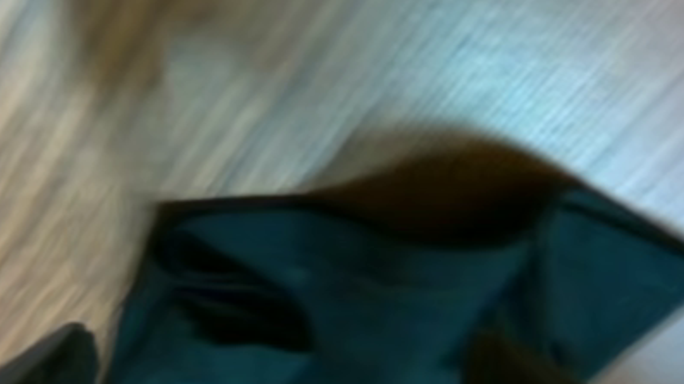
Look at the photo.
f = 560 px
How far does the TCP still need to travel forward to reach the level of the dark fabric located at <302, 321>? around 71mm
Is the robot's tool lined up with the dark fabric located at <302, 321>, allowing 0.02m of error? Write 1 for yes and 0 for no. 0
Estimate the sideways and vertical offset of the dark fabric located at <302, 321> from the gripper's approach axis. right by 7mm, down by 56mm
